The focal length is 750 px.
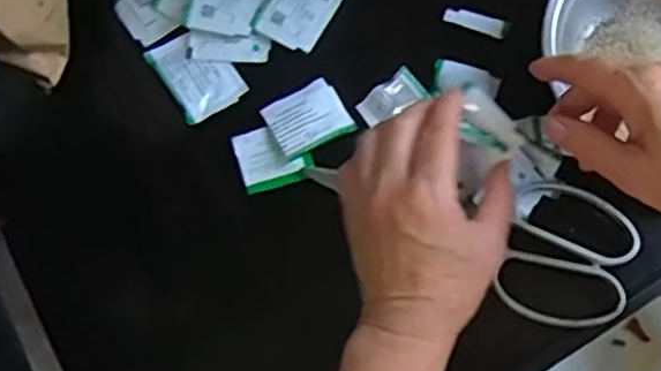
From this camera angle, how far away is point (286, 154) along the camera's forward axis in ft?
1.758

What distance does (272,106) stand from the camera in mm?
548

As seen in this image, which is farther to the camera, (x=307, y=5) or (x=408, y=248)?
(x=307, y=5)

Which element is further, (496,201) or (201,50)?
(201,50)

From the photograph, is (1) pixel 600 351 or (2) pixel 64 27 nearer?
(2) pixel 64 27

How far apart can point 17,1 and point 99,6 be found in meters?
0.090

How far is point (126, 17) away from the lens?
0.584 meters

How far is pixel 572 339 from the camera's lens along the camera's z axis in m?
0.478

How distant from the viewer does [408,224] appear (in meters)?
0.395

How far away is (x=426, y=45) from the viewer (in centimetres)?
61.2

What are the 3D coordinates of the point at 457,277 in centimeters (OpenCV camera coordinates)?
(6.7, 4.9, 39.7)

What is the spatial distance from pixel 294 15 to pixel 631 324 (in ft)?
1.280

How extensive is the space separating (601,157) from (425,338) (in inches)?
5.20

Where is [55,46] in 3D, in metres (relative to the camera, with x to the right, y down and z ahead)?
(-0.193, -0.100, 0.560)

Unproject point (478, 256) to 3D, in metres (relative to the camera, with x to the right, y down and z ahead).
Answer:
(0.079, 0.038, 0.399)

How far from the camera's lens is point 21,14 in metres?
0.517

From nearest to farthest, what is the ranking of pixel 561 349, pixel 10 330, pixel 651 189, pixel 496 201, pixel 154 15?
1. pixel 651 189
2. pixel 496 201
3. pixel 561 349
4. pixel 10 330
5. pixel 154 15

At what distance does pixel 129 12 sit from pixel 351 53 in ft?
0.561

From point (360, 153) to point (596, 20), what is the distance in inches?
9.01

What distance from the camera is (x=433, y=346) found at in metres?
0.394

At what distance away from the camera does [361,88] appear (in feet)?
2.042

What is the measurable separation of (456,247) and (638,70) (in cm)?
13.1

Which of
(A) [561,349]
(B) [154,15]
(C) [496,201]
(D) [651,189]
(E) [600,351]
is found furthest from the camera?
(E) [600,351]
